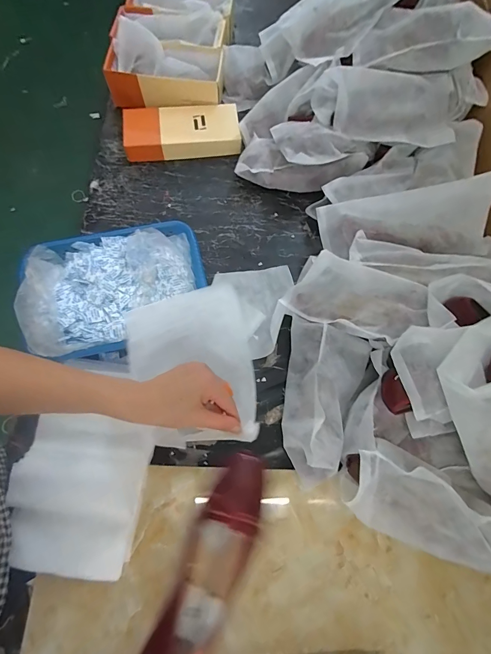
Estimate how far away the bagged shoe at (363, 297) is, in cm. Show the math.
Edges: (298, 279), (426, 325)
Real size across the line of sight: about 25.9 cm
Size in pixels = sqrt((426 - 298)^2 + (325 - 279)^2) = 136 px
Focal length: about 330 px
Depth = focal length * real size / size in pixels = 330 * 25.9 / 136 = 62.8 cm
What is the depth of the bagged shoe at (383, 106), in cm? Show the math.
Edges: (311, 101), (450, 120)
Real size across the line of sight: about 31.5 cm
Size in pixels = sqrt((450 - 311)^2 + (120 - 101)^2) = 140 px
Depth = focal length * real size / size in pixels = 330 * 31.5 / 140 = 74.2 cm
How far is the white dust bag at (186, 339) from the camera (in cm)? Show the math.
Edges: (182, 294), (182, 448)
Real size across the line of sight: about 23.8 cm
Size in pixels = 448 - 294 = 154 px
Depth = focal length * real size / size in pixels = 330 * 23.8 / 154 = 51.0 cm
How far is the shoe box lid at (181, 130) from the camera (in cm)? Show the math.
Edges: (122, 137), (239, 128)
Real size across the line of sight: about 28.9 cm
Size in pixels = sqrt((239 - 122)^2 + (137 - 128)^2) = 117 px
Depth = focal length * real size / size in pixels = 330 * 28.9 / 117 = 81.5 cm
